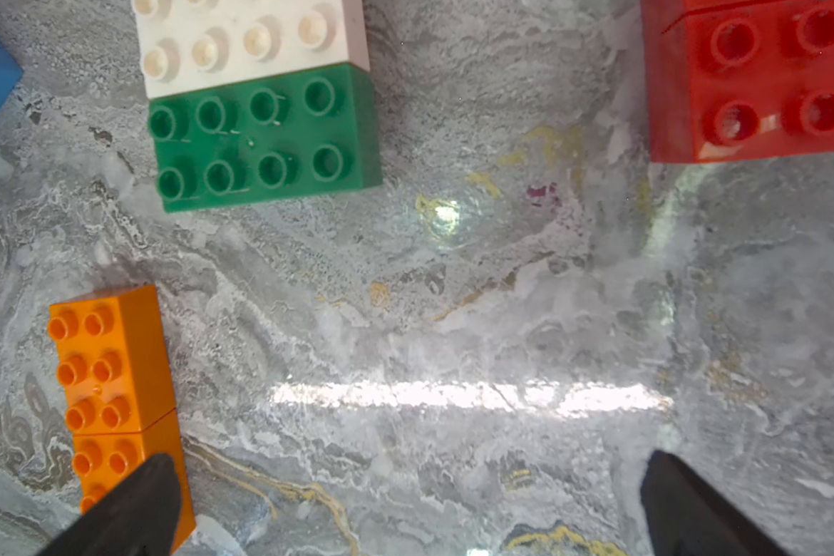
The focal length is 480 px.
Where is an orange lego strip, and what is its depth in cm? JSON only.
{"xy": [108, 331], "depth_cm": 17.6}
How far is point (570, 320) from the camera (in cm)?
15.7
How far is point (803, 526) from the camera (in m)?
0.147
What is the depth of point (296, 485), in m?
0.186
